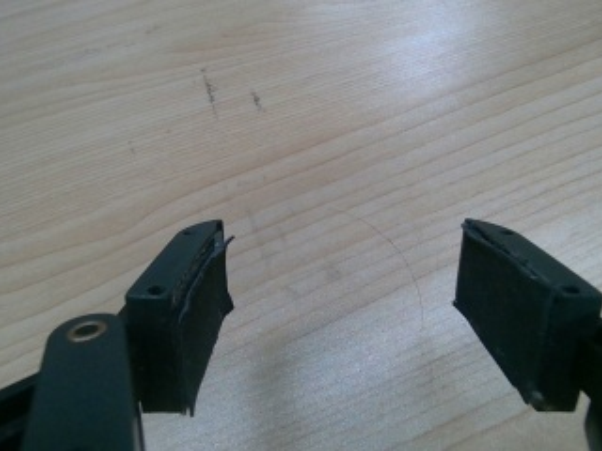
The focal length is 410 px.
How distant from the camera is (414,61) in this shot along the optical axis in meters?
0.20

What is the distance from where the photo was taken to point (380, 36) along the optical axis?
0.22m

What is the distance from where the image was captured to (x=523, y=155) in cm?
16.5

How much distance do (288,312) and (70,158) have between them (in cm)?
13.4

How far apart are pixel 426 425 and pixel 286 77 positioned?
0.547 feet

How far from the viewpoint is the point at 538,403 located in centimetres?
7.4

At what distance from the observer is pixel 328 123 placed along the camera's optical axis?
0.19 metres

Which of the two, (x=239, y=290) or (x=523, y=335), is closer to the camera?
(x=523, y=335)

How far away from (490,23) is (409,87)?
6.6 cm

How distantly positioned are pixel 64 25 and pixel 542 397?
12.45 inches

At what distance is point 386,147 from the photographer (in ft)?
0.57

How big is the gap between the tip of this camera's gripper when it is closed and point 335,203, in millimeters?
52

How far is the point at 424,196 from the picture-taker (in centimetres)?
16.0

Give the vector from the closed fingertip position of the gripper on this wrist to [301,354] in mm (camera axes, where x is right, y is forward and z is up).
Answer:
(-10, 19, -35)

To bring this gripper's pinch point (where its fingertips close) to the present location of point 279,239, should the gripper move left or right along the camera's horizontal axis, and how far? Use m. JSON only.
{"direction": "left", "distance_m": 0.019}

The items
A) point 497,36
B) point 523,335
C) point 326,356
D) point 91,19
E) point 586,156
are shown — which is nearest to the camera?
point 523,335

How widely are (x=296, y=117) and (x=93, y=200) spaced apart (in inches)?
3.87

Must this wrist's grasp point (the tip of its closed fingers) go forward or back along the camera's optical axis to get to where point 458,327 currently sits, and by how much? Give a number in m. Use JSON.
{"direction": "forward", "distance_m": 0.019}

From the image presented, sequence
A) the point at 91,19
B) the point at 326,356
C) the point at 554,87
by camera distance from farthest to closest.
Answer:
the point at 91,19 > the point at 554,87 > the point at 326,356

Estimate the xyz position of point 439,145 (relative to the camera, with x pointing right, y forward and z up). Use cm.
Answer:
(5.9, 17.3, 3.4)

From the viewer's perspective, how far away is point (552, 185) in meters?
0.16

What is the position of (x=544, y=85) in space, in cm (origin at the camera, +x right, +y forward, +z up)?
(11.1, 18.4, 6.4)

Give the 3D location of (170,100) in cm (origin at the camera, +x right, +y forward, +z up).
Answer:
(-6.7, 20.8, 6.4)

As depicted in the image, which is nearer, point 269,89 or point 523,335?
point 523,335

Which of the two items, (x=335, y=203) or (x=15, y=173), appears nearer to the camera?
(x=335, y=203)

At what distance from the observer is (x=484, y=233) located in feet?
0.30
